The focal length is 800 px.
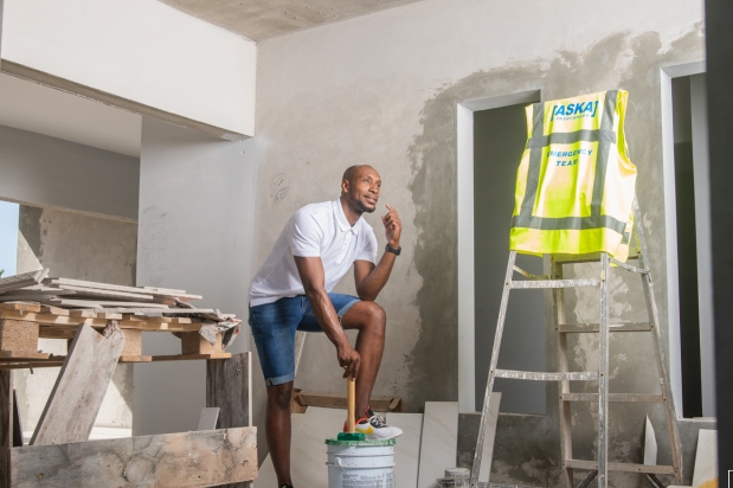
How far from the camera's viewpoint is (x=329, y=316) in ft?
12.7

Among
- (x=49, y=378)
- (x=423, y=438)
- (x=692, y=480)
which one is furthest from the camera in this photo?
(x=49, y=378)

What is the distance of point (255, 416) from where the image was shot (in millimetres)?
5503

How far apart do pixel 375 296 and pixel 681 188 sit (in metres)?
2.35

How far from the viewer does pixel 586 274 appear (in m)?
4.36

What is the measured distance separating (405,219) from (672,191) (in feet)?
5.18

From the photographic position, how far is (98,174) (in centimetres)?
886

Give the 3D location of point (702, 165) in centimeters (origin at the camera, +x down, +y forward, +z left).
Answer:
(-51, 530, -220)

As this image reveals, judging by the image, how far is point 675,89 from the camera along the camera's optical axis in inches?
219

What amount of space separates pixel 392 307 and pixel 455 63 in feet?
5.17

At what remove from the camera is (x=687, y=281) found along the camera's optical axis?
558 centimetres

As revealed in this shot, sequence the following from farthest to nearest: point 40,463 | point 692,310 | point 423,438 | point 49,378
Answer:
point 49,378 > point 692,310 > point 423,438 > point 40,463

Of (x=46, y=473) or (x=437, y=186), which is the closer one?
(x=46, y=473)

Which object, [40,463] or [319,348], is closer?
[40,463]

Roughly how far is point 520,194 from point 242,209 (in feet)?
8.73

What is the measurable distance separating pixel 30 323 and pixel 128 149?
693 centimetres

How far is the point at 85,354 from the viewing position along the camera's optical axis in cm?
232

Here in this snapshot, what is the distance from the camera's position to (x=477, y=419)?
4.55 metres

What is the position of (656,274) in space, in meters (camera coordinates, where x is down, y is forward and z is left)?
(0.16, 4.18, -1.50)

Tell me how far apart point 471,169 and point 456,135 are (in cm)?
24

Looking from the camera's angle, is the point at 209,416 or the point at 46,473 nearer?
the point at 46,473

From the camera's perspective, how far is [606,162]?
3.47m

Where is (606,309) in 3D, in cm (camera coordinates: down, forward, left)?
(28, 337, -101)
